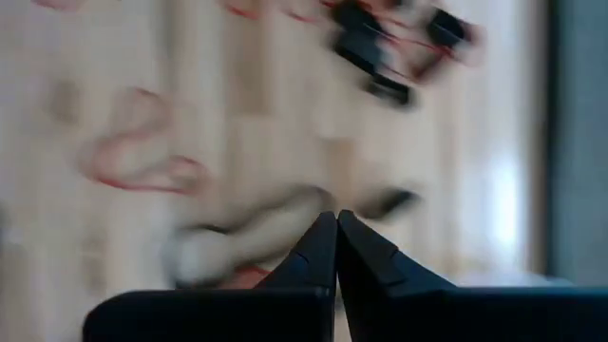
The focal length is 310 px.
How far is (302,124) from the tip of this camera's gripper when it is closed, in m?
0.176

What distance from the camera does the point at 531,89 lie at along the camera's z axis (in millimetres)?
355

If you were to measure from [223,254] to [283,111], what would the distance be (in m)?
0.131

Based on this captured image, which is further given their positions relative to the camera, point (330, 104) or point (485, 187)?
point (485, 187)

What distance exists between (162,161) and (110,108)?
53mm

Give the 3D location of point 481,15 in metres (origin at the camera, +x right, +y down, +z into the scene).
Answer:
(0.185, -0.168, 0.329)

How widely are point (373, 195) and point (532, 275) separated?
239 mm

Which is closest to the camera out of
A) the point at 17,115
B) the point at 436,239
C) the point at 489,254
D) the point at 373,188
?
the point at 17,115

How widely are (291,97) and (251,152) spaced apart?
0.196 ft

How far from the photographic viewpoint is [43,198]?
0.218 m

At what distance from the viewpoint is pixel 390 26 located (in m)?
0.296

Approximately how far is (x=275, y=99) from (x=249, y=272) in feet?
0.484

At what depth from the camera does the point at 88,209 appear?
22.7 cm

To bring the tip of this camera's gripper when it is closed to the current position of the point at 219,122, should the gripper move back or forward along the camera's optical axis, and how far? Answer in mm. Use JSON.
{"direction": "forward", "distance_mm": 144}

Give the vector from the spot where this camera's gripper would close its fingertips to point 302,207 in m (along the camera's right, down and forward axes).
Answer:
(-0.017, 0.014, 0.166)

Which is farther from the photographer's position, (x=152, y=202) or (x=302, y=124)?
(x=302, y=124)

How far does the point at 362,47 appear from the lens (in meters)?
0.272

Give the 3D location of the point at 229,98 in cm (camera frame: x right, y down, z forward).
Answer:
(-6.6, -6.0, 25.4)

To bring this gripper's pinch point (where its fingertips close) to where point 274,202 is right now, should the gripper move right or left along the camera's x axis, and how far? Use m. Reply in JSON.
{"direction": "left", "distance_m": 0.041}

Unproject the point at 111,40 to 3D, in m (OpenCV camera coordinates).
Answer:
(-0.147, -0.097, 0.227)

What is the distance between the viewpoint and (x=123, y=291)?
0.236 metres

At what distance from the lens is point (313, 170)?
0.279 meters

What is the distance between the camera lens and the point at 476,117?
13.08 inches

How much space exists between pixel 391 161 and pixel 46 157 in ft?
0.924

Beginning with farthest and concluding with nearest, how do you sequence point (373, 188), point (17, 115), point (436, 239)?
point (436, 239), point (373, 188), point (17, 115)

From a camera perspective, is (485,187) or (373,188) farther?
(485,187)

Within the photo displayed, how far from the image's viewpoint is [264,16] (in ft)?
0.853
